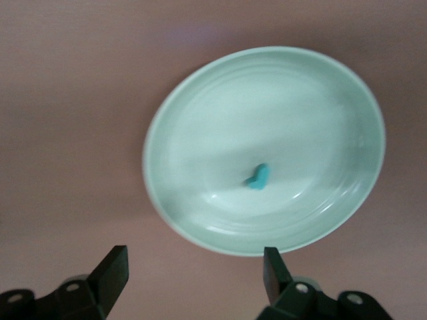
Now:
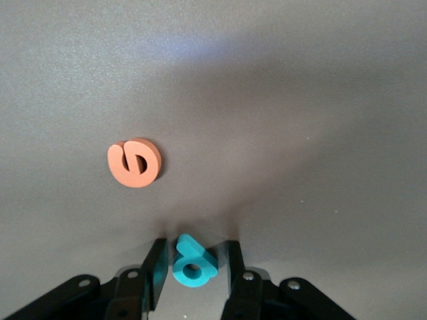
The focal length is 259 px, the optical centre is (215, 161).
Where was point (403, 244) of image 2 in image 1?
[98, 227]
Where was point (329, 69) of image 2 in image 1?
[30, 135]
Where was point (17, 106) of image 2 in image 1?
out of view
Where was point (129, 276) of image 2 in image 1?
on the gripper
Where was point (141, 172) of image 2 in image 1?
out of view
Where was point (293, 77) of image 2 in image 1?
[11, 135]
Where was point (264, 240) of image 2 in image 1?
[17, 214]
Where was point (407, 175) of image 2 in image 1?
[90, 193]
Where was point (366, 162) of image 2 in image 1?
[65, 183]
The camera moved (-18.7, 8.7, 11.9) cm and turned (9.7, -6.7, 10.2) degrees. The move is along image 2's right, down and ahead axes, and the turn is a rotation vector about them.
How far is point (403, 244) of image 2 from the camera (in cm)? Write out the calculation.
Same point in image 1: (98, 227)
Lens distortion: small
Without the rotation = (98, 227) rotated by (-9.7, 6.7, -10.2) degrees = (144, 290)
Parallax in x = 144 - 403 = -259 px
Pixels from centre = 144 - 215 = -71 px
Depth = (focal length * move right - pixels from centre * move ahead) / parallax = (259 * (-18.7) - (-71) * 11.9) / (-259) = (-4843.3 - (-844.9)) / (-259) = -3998.4 / (-259) = 15.4 cm
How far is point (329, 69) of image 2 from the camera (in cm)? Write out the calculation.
Same point in image 1: (30, 135)
Lens distortion: small
Without the rotation = (30, 135) rotated by (-9.7, 6.7, -10.2) degrees = (73, 208)
Parallax in x = 73 - 329 = -256 px
Pixels from centre = 73 - 215 = -142 px
Depth = (focal length * move right - pixels from centre * move ahead) / parallax = (259 * (-18.7) - (-142) * 11.9) / (-256) = (-4843.3 - (-1689.8)) / (-256) = -3153.5 / (-256) = 12.3 cm
